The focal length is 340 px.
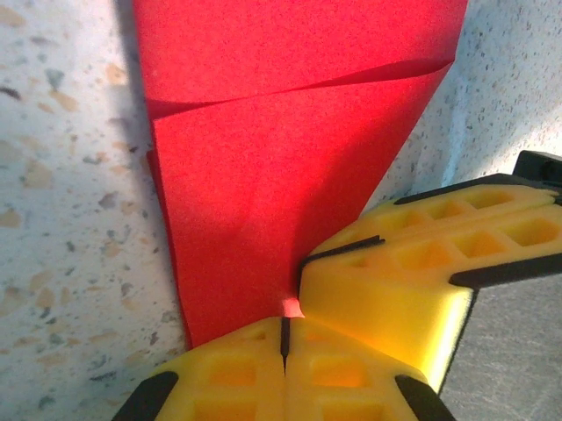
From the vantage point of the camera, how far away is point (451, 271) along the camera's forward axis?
0.067m

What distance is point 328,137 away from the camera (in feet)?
0.261

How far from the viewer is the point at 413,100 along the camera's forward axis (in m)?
0.098

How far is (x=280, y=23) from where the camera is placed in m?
0.063

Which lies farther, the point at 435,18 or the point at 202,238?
the point at 435,18

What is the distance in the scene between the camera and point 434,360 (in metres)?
0.066

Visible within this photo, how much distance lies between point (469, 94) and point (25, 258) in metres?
0.143

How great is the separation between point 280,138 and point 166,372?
51mm

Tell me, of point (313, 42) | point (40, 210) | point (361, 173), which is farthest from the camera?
point (361, 173)

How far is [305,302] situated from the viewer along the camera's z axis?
0.089m

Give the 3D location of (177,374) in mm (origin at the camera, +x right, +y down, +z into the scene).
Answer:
(-19, 31, 63)

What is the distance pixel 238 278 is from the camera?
7.6 centimetres

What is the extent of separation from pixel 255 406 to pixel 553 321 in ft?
0.181

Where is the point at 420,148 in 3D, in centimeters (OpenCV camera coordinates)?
(4.7, -2.1, 11.5)

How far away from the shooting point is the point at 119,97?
0.051 metres

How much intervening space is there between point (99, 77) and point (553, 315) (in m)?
0.085

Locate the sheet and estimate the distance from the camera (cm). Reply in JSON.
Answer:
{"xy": [281, 158], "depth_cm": 7.3}

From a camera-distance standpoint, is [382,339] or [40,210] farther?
[382,339]
